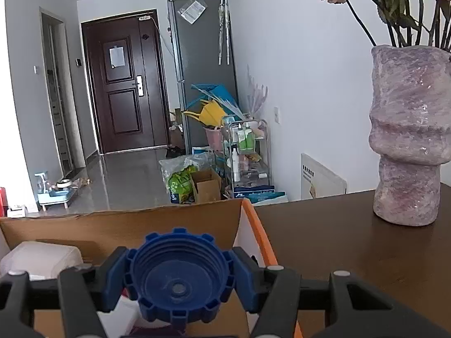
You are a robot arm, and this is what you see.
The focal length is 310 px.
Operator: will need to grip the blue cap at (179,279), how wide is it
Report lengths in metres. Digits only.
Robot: 0.045
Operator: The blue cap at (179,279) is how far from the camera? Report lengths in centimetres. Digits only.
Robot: 13.1
